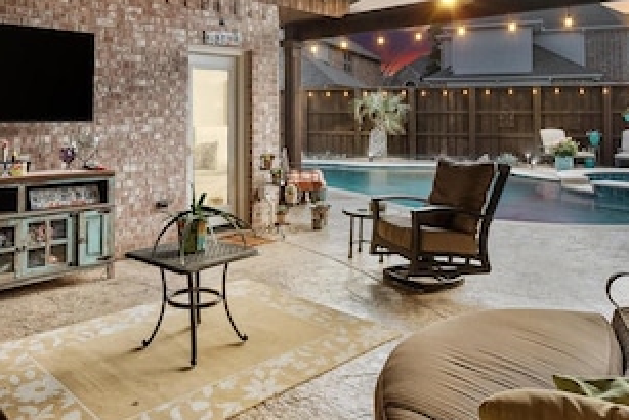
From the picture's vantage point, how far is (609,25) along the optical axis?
672 inches

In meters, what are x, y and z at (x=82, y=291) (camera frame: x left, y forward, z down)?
(1.83, 4.49, 0.62)

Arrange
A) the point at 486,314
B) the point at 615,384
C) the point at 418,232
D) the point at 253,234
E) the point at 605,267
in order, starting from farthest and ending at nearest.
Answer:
the point at 253,234 → the point at 605,267 → the point at 418,232 → the point at 486,314 → the point at 615,384

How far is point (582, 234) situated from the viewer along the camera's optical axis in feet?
21.0

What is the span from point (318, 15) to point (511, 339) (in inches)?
238

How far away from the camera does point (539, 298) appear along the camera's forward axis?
4.42 metres

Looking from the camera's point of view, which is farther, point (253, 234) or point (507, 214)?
point (507, 214)

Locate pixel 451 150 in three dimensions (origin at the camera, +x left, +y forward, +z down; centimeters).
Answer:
(-358, 1507, -166)

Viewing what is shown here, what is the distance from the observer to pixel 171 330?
12.0 feet

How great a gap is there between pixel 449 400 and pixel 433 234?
255cm

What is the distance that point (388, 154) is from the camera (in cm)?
1580

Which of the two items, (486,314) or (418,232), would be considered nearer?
(486,314)

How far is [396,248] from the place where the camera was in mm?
4520

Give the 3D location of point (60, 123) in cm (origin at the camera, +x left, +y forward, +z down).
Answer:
(229, 489, -78)

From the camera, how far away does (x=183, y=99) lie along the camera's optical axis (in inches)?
228

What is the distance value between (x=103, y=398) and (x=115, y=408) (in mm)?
126

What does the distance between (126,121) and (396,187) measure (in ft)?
23.1

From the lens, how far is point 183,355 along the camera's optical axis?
10.8 feet

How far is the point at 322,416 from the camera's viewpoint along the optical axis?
273 cm

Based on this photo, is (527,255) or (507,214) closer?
(527,255)

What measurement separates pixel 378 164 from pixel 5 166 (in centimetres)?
1024

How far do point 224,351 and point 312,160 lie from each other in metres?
12.1

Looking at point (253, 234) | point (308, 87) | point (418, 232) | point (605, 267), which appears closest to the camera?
point (418, 232)
